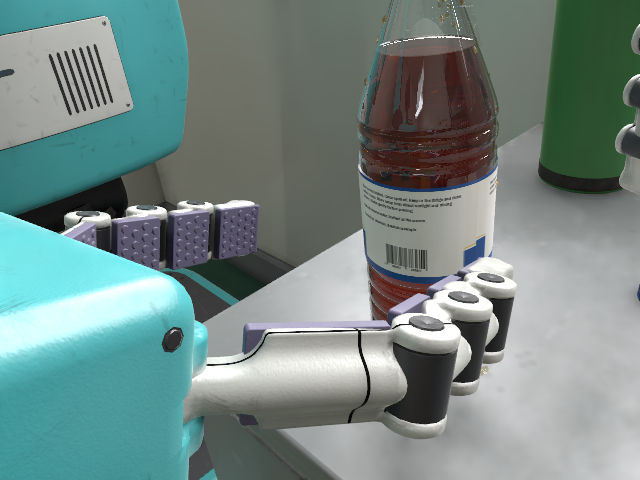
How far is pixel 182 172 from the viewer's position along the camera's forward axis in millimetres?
1572

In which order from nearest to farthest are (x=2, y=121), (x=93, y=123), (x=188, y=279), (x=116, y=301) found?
1. (x=116, y=301)
2. (x=2, y=121)
3. (x=93, y=123)
4. (x=188, y=279)

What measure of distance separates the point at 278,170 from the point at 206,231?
99.4 centimetres

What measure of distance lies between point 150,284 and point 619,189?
445 millimetres

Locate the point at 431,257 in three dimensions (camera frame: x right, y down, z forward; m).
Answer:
(0.051, 0.008, 0.242)

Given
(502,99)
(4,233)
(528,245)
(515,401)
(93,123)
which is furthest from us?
(502,99)

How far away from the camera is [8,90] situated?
0.52 metres

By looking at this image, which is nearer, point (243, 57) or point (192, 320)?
point (192, 320)

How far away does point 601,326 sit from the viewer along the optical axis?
11.89 inches

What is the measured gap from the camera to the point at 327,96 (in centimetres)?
97.6

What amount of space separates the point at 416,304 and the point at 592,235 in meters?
0.31

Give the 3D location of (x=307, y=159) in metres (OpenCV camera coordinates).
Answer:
(-0.026, -0.167, 1.100)

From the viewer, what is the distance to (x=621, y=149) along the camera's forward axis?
259mm

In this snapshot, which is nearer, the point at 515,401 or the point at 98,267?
the point at 98,267

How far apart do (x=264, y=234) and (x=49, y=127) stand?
0.83 m

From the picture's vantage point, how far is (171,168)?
5.306 ft

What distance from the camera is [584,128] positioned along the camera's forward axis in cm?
41.2

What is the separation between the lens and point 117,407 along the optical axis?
0.258 feet

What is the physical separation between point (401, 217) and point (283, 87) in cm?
88.1

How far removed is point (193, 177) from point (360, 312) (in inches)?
50.29

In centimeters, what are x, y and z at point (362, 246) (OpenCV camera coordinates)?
(3.3, 0.5, 40.6)

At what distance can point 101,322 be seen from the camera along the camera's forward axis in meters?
0.07
